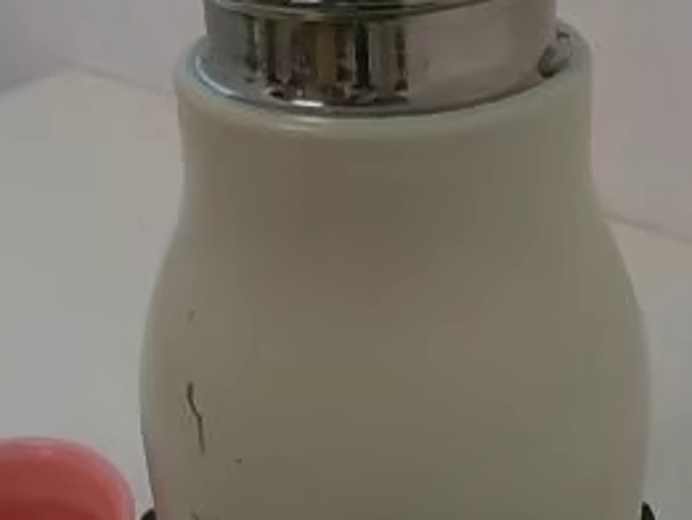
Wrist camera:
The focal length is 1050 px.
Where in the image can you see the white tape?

I can't spot any white tape.

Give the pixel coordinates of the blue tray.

This photo doesn't show any blue tray.

